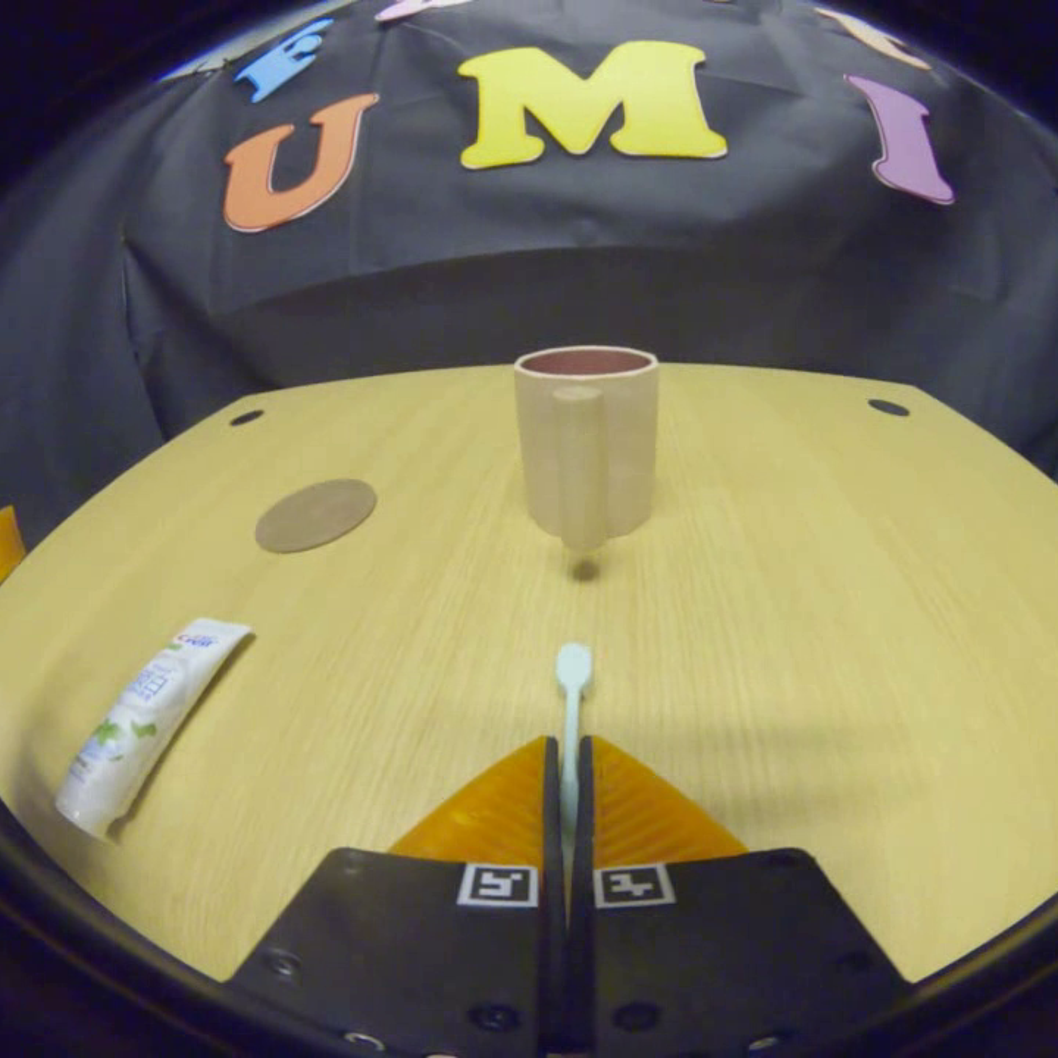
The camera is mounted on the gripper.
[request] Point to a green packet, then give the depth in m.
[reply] There isn't a green packet in this view.
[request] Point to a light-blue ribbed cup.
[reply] I don't see any light-blue ribbed cup in this image.
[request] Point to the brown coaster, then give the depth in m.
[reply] (x=316, y=515), 0.284 m
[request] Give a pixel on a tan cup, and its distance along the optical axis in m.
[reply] (x=587, y=441), 0.190 m
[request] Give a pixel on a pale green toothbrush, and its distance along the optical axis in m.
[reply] (x=572, y=691), 0.161 m
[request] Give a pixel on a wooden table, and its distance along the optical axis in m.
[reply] (x=826, y=588), 0.210 m
